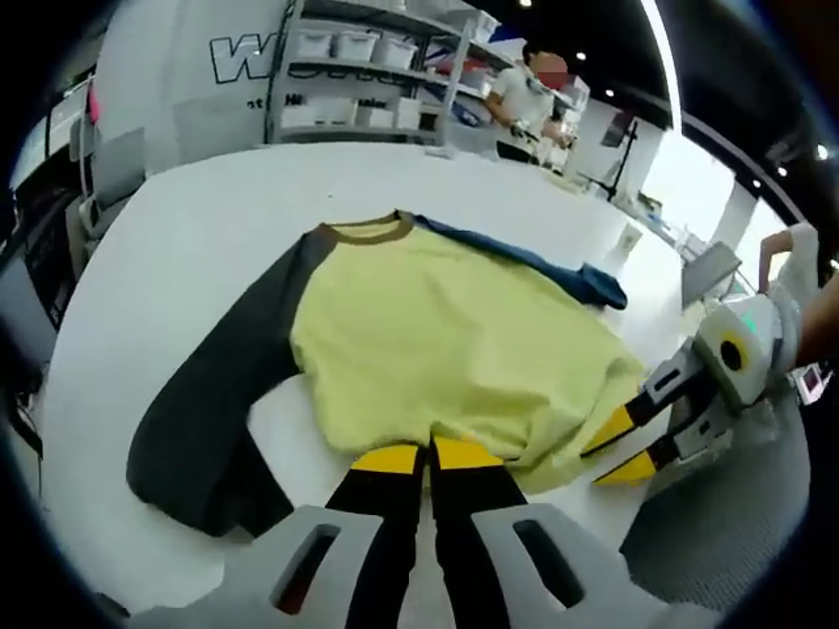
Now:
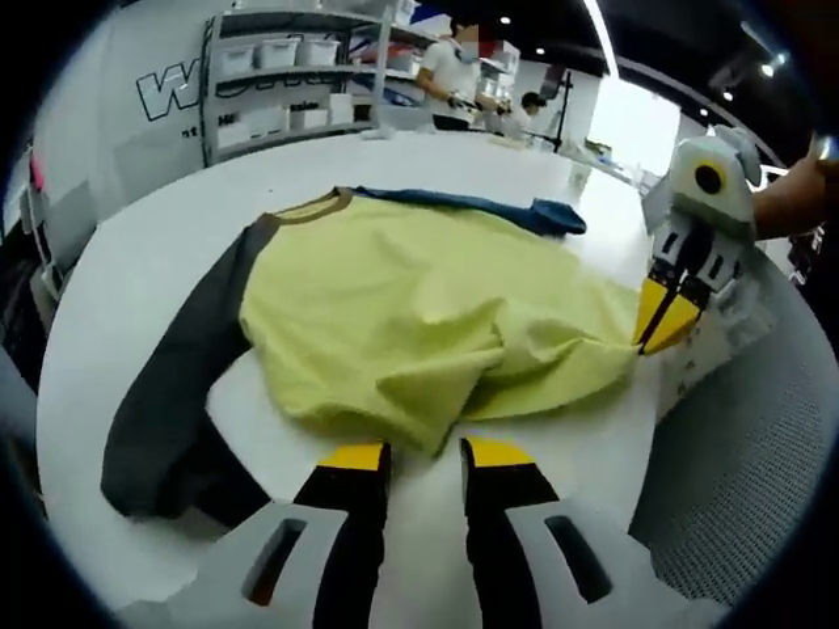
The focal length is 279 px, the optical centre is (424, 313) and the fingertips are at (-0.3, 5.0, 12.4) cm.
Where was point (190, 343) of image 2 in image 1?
[234, 353]
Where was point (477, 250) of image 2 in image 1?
[523, 313]
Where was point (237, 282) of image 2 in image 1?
[291, 296]
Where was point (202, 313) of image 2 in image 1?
[251, 323]
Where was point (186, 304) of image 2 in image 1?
[234, 308]
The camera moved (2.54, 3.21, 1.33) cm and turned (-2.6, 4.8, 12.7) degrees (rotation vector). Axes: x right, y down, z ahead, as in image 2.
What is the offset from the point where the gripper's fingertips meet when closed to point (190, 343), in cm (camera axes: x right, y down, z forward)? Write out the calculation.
Match in image 1: (234, 353)
Lens distortion: too large to triangulate
Depth by eye ≈ 15.0 cm
Right of the camera ≈ -17.2 cm
Down from the camera ≈ 2.3 cm
Offset = (right, down, depth) − fingertips = (-17.2, 2.3, 15.0) − (-0.3, 5.0, 12.4) = (-16.9, -2.7, 2.6) cm
Would closing now pinch that exact spot? no
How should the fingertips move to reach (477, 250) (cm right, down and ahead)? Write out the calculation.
Match in image 1: (523, 313)
Lens distortion: small
Without the rotation = (523, 313) rotated by (2.6, -4.8, -12.7) degrees = (494, 282)
Shift in y = 282 − 250 = 32 px
Pixels from centre = 282 − 313 = -31 px
Depth = (focal length × move down − pixels from centre × move ahead) ÷ shift = (279 × 3.21 − (-31) × 1.33) ÷ 32 = (895.59 − (-41.23)) ÷ 32 = 936.82 ÷ 32 = 29.3 cm
Right of the camera ≈ 5.8 cm
Down from the camera ≈ -6.7 cm
Offset = (right, down, depth) − fingertips = (5.8, -6.7, 29.3) − (-0.3, 5.0, 12.4) = (6.1, -11.7, 16.9) cm
Would closing now pinch that exact spot? no
